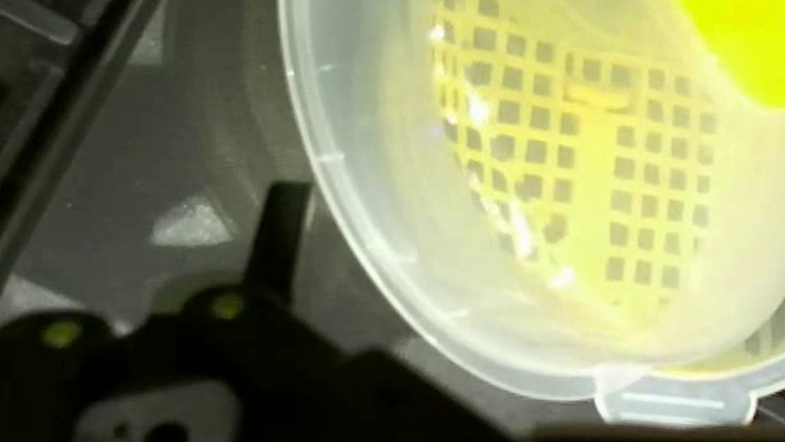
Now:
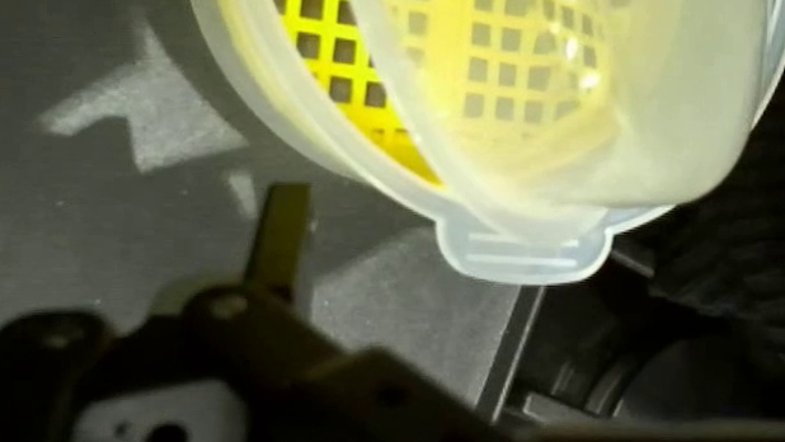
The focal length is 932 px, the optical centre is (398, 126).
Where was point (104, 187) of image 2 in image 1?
hidden
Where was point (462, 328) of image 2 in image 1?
hidden
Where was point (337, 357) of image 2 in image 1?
on the gripper
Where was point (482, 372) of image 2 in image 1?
hidden
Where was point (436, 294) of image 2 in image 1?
hidden
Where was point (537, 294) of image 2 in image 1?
hidden
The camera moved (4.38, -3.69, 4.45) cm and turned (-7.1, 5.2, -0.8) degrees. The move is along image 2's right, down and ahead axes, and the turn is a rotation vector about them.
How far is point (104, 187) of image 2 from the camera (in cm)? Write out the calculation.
In image 1: hidden, so can't triangulate
Estimated depth ≈ 25.1 cm
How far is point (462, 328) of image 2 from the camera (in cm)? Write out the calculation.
In image 1: hidden, so can't triangulate
Estimated depth ≈ 30.1 cm
